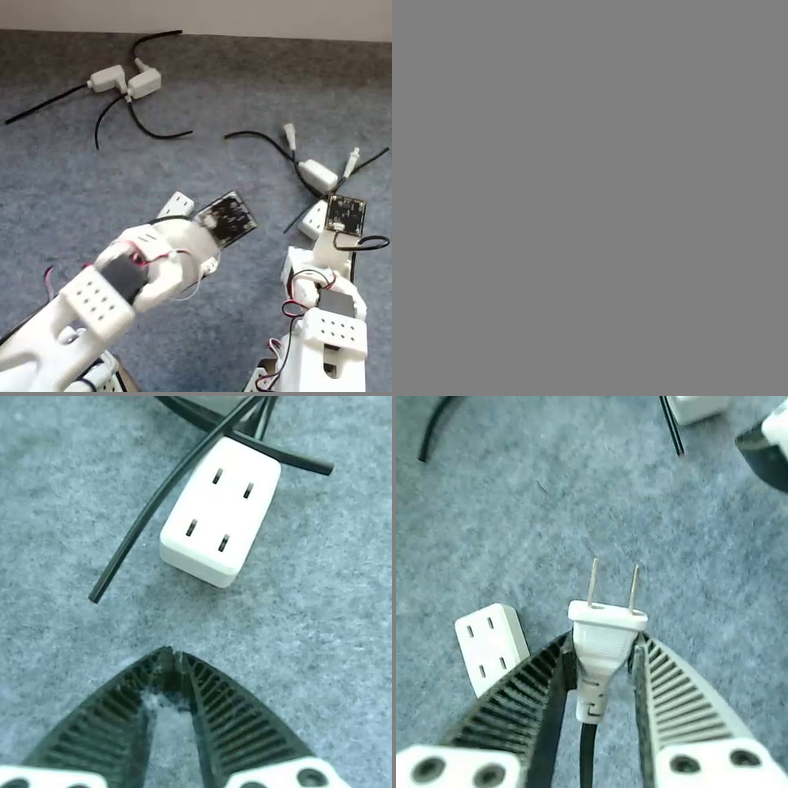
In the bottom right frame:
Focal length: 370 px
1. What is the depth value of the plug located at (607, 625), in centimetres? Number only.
12.3
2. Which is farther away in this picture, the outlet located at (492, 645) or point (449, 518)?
point (449, 518)
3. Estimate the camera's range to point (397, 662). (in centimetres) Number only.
23.0
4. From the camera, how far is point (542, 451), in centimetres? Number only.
23.4
